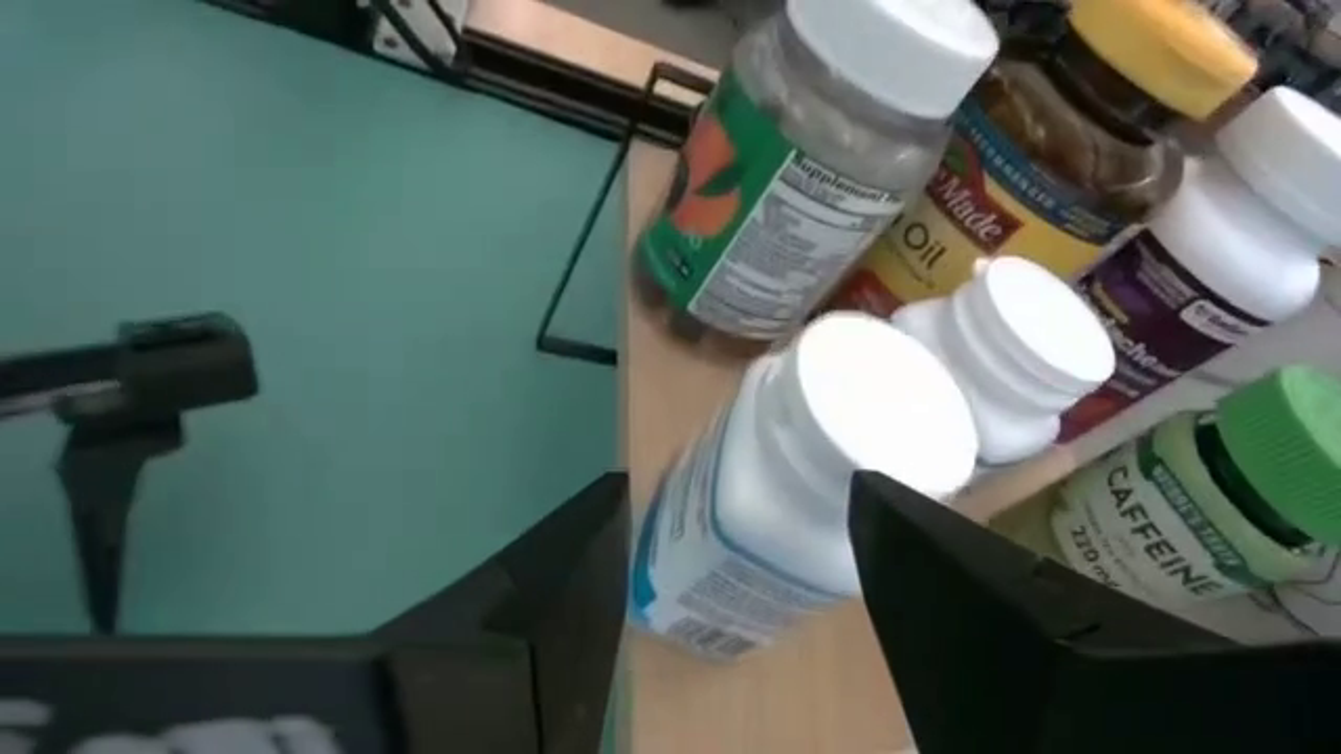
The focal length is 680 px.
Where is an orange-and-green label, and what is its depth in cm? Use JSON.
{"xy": [786, 179], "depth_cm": 16.8}
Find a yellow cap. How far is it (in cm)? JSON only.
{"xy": [1166, 51], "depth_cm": 16.5}
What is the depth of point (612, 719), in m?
0.152
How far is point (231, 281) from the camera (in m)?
0.326
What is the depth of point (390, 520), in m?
0.297
